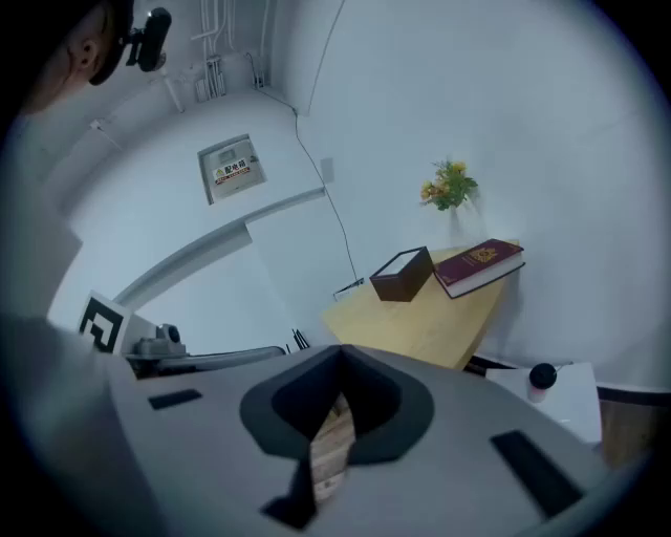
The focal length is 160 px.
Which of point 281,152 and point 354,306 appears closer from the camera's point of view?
point 354,306

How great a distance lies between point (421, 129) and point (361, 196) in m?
0.59

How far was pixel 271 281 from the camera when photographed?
108.8 centimetres

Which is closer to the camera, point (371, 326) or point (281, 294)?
point (371, 326)

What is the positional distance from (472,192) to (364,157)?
0.62m

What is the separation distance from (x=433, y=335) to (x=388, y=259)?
813mm

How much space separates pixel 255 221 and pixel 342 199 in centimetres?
69.2

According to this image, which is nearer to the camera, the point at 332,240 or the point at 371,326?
the point at 371,326

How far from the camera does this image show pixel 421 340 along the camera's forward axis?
0.28 m

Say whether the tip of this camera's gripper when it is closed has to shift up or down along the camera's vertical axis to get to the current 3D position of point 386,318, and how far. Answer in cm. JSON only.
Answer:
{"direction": "down", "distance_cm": 9.3}

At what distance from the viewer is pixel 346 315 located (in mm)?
573

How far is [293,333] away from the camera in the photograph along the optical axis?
1134 millimetres

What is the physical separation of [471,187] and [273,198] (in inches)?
45.32

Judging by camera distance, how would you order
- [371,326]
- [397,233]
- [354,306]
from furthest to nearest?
[397,233]
[354,306]
[371,326]

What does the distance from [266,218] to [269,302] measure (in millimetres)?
621

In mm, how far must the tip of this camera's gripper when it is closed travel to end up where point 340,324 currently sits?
449

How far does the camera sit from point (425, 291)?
1.446 ft

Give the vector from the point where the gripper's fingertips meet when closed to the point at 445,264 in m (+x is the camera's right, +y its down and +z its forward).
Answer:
(0.319, -0.058, 0.310)

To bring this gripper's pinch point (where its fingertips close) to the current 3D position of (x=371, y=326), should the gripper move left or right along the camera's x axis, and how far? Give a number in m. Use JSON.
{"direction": "right", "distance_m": 0.098}

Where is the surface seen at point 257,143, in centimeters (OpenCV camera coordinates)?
(-68.4, -103.5, 104.2)

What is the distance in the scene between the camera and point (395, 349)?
29.8cm

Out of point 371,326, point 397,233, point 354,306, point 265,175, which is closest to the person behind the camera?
point 371,326

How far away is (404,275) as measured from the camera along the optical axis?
43.3cm

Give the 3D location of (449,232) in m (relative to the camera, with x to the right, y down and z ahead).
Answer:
(0.470, -0.147, 0.590)

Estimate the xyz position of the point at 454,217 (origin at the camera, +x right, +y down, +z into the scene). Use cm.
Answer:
(46.1, -19.6, 53.8)

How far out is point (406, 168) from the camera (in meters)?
0.62

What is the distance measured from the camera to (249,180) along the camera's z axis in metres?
1.05
